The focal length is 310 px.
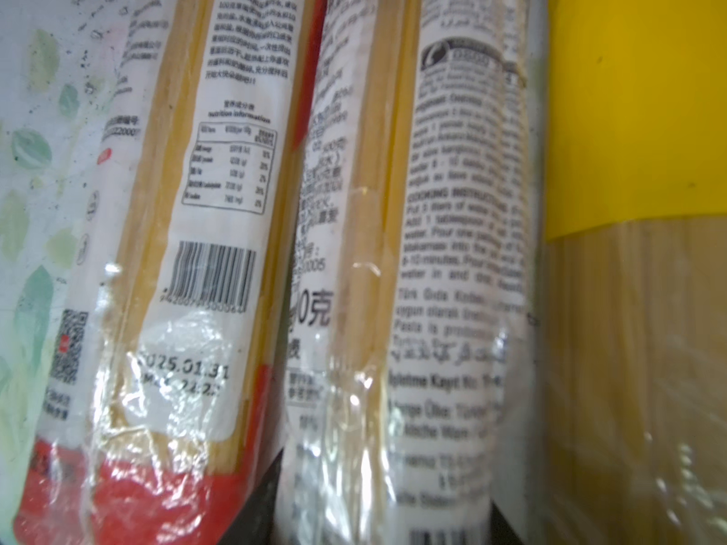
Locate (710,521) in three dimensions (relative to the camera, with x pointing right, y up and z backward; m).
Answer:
(0.073, -0.049, -0.061)

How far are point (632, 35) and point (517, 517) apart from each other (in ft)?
0.452

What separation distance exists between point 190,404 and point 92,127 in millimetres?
159

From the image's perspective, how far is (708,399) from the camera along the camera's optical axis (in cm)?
6.5

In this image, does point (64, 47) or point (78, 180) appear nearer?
point (78, 180)

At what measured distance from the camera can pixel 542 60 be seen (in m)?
0.121

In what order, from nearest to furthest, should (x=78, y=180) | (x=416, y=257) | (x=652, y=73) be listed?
(x=416, y=257) < (x=652, y=73) < (x=78, y=180)

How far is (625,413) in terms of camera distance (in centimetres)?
7.3

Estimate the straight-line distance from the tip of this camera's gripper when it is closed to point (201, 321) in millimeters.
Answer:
67

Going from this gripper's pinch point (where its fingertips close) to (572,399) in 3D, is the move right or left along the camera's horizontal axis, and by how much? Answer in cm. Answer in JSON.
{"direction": "right", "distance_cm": 6.0}

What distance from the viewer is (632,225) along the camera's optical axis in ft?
0.260

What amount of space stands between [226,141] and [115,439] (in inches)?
3.84

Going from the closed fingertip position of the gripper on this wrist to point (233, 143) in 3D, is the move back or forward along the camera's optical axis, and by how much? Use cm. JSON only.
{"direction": "forward", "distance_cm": 1.9}

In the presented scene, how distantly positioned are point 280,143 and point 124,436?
102 millimetres

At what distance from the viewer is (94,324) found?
0.335 feet

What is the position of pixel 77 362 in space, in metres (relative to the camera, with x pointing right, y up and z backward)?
(-0.095, -0.028, -0.101)

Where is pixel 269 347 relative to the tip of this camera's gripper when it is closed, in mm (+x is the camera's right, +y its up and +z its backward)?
(-33, 30, -15)

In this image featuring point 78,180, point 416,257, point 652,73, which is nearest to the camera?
point 416,257

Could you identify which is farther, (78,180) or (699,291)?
(78,180)

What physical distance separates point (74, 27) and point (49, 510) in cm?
23.2

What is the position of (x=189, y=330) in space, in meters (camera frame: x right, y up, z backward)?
(-0.057, -0.018, -0.099)

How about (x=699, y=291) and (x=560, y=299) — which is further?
(x=560, y=299)

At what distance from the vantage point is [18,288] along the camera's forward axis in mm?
157

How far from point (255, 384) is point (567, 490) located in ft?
0.321

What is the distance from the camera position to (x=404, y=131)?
73 millimetres

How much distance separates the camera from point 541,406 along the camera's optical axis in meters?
0.095

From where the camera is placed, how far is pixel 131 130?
0.115 metres
